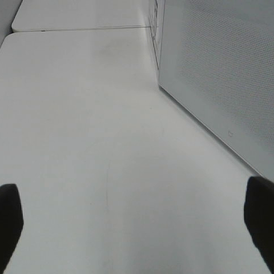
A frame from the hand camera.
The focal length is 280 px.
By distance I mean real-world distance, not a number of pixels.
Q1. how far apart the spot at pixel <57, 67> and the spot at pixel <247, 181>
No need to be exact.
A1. 43 centimetres

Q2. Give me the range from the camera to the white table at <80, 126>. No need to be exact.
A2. 48 centimetres, roughly.

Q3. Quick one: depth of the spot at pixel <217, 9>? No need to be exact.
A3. Approximately 34 centimetres.

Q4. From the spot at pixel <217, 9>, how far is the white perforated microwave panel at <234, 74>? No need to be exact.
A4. About 8 centimetres apart.

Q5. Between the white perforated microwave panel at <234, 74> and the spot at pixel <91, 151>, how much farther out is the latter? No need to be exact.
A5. Depth difference is 8 centimetres.

